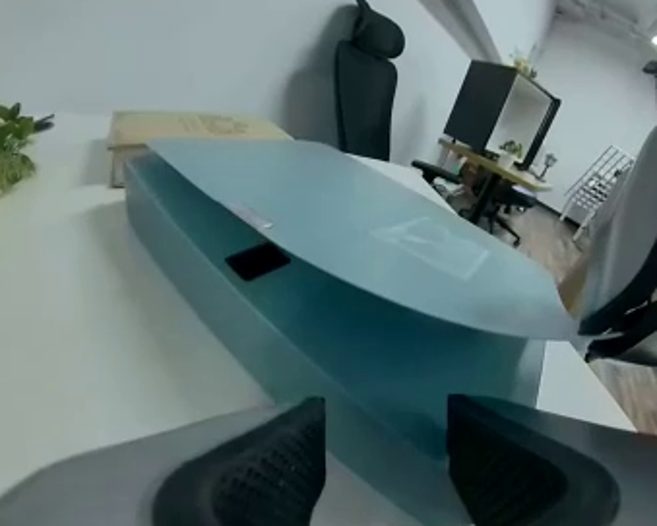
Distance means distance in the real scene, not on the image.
1. How far apart, point to point, are pixel (x=134, y=354) and pixel (x=303, y=138)? Tell me briefly.
42.7 inches or so.
2. Estimate how far pixel (x=307, y=70) lies from pixel (x=256, y=94) in the physical scene. Tell me briefly.
Looks like 8.7 inches.
3. Depth reading at pixel (x=192, y=24)? Answer in a sentence.
It's about 21.6 inches away.
4. Identify the one closer to the camera: pixel (x=307, y=70) or pixel (x=599, y=63). Answer in a sentence.
Pixel (x=307, y=70) is closest.
5. Is pixel (x=256, y=94) more distant from the camera than 77 inches? (yes/no)
No.
6. is pixel (x=134, y=354) closer than 10 inches to the camera
(yes/no)
Yes.
7. distance camera pixel (x=303, y=138)
Answer in a sentence.
The depth is 43.3 inches.
